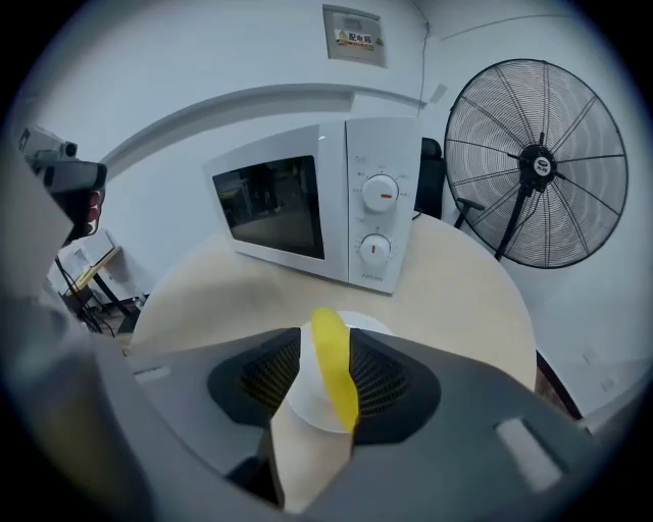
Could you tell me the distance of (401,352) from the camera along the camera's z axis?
61 millimetres

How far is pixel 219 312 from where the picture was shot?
24.6 centimetres

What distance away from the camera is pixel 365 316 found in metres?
0.21

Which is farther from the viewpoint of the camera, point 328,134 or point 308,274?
point 308,274

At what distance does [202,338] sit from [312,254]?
24.6 centimetres

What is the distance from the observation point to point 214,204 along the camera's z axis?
33.1cm

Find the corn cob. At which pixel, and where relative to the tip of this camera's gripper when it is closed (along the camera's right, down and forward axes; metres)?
(334, 372), offset (0.015, 0.070, 0.033)

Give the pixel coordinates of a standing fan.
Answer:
(536, 164)

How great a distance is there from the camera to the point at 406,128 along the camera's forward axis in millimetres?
120

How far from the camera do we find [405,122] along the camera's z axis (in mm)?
117

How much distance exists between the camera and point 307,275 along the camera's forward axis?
1.032ft

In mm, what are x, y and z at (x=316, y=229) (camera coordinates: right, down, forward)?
(-15, -42, 244)

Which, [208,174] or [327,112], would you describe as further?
[208,174]

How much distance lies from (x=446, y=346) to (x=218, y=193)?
20.41 inches

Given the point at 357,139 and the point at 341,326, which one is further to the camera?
the point at 341,326

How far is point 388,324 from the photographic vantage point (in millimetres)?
211

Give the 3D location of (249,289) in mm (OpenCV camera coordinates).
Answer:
(-158, 68, 294)

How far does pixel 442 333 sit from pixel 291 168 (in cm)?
32.9

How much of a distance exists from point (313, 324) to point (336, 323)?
0.107 feet
